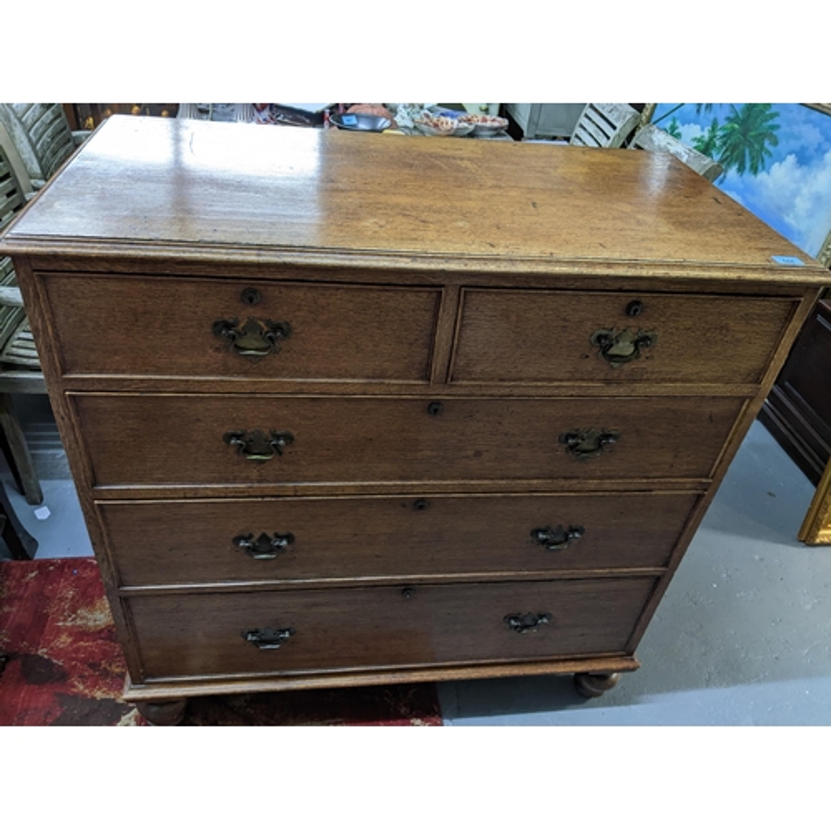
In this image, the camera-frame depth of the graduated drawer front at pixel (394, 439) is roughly 58 inches.
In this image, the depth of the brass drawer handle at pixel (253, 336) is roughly 54 inches.
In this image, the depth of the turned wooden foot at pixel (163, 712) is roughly 67 inches.
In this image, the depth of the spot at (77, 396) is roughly 54 inches.
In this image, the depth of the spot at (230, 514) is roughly 60 inches.
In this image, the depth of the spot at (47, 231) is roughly 51 inches.
